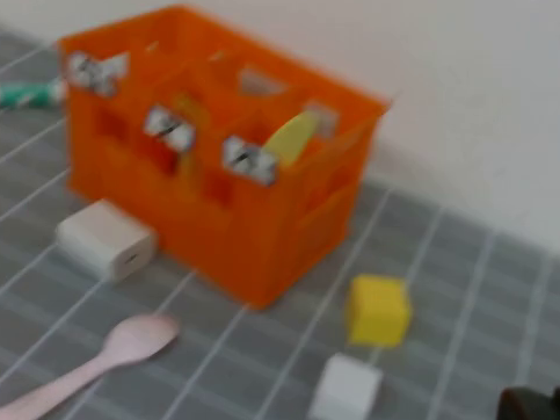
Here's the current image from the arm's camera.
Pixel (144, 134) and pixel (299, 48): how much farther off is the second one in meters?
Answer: about 0.157 m
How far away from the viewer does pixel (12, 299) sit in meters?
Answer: about 0.470 m
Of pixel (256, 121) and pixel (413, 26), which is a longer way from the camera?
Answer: pixel (413, 26)
